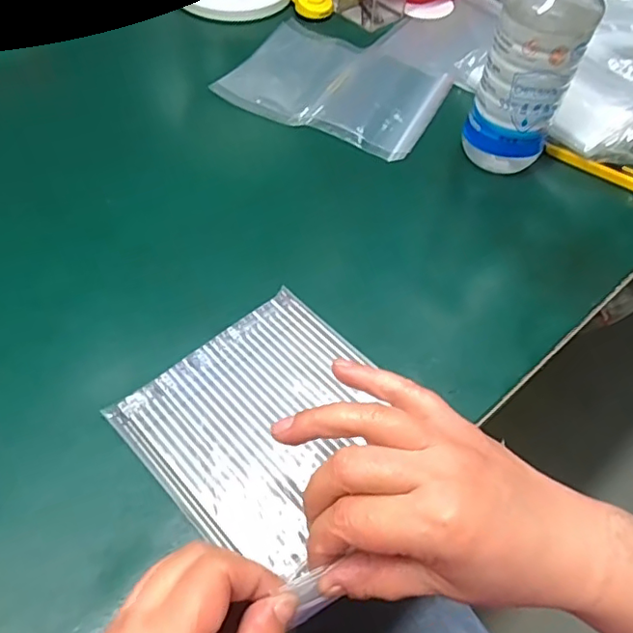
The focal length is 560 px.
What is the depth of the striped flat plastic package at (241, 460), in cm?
31.6
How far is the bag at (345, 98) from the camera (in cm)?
55.9
